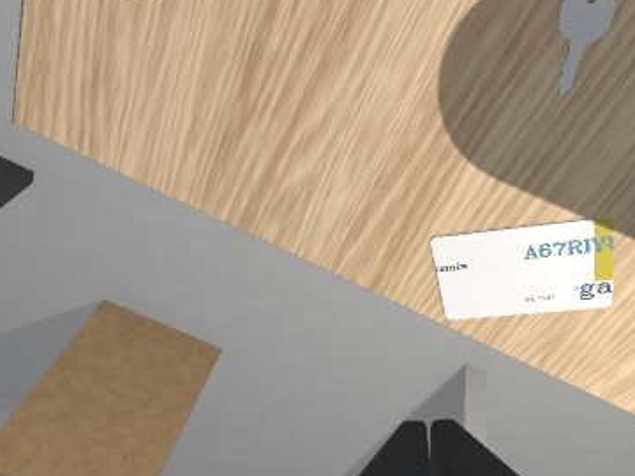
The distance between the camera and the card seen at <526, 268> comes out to 0.28 m.
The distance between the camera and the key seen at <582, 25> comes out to 0.21 m.
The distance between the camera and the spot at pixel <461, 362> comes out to 1.59 m.
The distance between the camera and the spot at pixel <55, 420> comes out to 1.43 m.
